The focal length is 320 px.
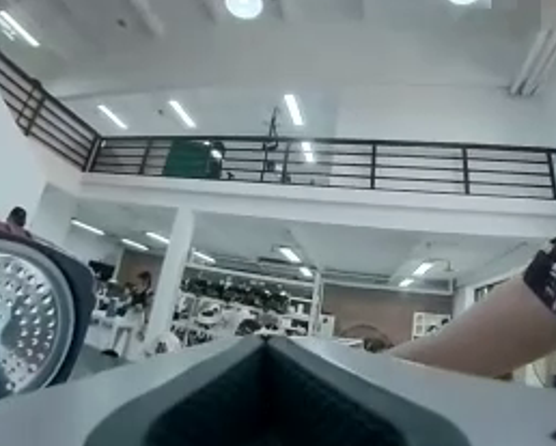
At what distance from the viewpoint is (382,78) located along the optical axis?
16.405ft

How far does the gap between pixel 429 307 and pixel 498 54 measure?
5.752 meters

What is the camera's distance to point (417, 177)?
4.315m

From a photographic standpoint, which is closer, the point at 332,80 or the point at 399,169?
the point at 399,169

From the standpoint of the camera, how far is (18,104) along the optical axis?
13.426 feet

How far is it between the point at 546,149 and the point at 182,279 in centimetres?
546.4

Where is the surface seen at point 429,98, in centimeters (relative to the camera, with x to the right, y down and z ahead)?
(246.1, -194.1, 473.4)

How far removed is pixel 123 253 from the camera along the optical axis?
893.5cm

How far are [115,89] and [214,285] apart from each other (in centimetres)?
497.8

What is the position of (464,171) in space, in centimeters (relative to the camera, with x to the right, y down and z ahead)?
(251.9, -64.2, 406.1)

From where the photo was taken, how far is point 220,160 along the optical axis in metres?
5.405

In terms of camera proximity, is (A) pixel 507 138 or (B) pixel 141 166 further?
(B) pixel 141 166

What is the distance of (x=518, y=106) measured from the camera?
14.044 ft

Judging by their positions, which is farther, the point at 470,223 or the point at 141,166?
the point at 141,166

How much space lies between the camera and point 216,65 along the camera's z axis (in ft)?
18.852

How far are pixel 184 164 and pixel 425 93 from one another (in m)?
4.165

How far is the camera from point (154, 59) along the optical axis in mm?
6084

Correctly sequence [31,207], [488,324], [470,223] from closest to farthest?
[488,324]
[31,207]
[470,223]

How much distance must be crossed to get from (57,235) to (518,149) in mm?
8501

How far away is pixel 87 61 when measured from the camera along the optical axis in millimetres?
6562

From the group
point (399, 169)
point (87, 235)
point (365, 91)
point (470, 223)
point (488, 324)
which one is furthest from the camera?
point (87, 235)

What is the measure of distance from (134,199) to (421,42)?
5544 millimetres

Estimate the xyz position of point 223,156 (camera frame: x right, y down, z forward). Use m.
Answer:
(-0.941, -1.141, 5.443)
